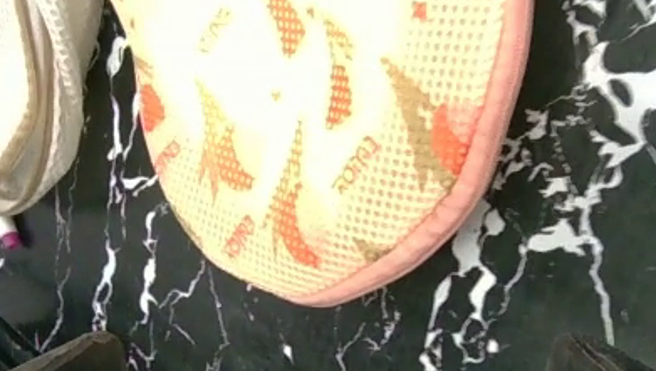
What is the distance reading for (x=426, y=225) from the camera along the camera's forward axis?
0.221 metres

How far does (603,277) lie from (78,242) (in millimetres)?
291

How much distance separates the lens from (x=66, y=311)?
0.419 meters

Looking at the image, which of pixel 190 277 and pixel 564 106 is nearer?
pixel 564 106

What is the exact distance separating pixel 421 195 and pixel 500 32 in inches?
2.03

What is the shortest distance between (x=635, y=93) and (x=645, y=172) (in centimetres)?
2.4

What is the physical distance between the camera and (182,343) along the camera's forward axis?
354mm

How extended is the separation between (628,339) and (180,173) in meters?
0.177

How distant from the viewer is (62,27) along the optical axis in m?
0.357

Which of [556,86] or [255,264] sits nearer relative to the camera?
[556,86]

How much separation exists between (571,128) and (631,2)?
0.041 metres

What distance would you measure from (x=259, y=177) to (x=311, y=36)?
2.09 inches

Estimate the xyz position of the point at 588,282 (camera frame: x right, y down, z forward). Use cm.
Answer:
(8.3, 3.1, 22.7)

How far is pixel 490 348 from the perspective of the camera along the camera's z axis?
248 mm

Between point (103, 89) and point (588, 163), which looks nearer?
point (588, 163)

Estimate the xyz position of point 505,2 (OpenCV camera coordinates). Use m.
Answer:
(0.048, -0.049, 0.198)

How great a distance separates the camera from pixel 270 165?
26.6 cm

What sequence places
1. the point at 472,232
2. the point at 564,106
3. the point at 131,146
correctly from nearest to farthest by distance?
the point at 564,106 < the point at 472,232 < the point at 131,146

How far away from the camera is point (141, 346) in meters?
0.375

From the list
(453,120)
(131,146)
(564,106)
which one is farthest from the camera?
(131,146)

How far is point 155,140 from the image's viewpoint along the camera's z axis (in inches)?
12.03

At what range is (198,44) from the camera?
29.1 cm

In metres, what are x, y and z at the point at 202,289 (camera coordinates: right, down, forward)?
(-0.059, 0.050, 0.344)
